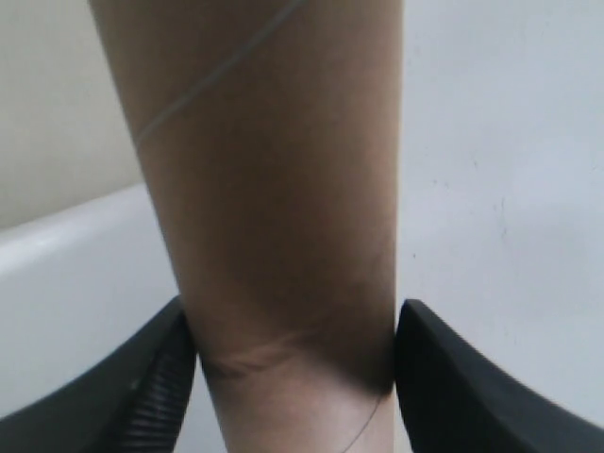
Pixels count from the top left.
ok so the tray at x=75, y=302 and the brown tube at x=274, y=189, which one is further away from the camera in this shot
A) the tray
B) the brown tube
A) the tray
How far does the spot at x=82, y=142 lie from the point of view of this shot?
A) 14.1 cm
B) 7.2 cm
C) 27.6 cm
C) 27.6 cm
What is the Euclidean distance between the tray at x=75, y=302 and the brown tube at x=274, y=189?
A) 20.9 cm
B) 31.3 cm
A) 20.9 cm
